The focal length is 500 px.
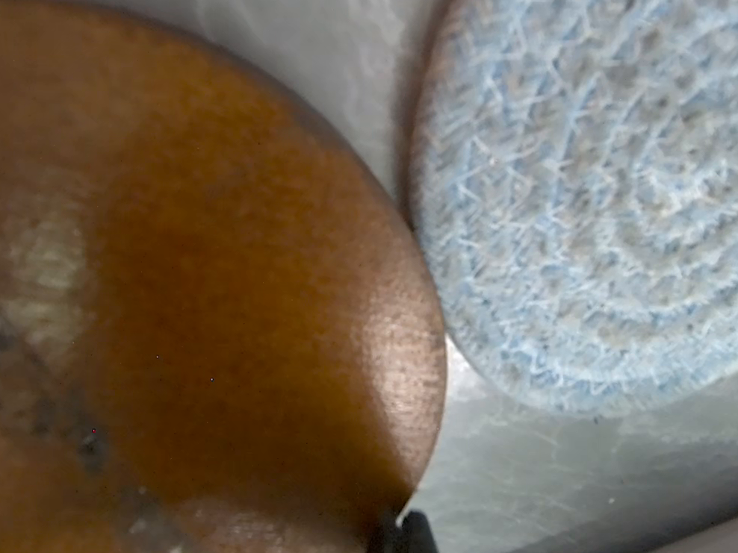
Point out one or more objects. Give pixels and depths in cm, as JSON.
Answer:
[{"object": "grey-blue coaster", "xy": [689, 127], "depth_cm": 7.8}, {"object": "brown coaster", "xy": [52, 321], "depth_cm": 6.7}]

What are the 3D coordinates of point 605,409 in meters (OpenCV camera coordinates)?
(0.049, 0.026, 0.102)

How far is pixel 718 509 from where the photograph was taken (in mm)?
142

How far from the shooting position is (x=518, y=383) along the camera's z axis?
0.09 m

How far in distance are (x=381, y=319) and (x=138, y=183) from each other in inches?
1.44

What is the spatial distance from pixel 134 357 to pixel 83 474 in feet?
0.07

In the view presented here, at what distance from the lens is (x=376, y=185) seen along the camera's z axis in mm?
70

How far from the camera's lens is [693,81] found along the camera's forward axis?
0.07 metres

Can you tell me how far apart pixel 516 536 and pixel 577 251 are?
0.08 m

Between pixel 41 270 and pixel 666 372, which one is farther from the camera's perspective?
pixel 666 372

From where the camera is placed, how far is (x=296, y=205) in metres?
0.07

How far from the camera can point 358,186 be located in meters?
0.07

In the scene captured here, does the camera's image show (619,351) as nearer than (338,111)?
No

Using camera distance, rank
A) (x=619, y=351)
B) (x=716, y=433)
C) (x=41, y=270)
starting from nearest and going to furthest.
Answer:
(x=41, y=270), (x=619, y=351), (x=716, y=433)

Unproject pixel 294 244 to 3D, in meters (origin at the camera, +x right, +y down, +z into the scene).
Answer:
(-0.010, -0.004, 0.069)

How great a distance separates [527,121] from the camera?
73 mm

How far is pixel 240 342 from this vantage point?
0.238 feet

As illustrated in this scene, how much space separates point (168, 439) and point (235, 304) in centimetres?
2.3
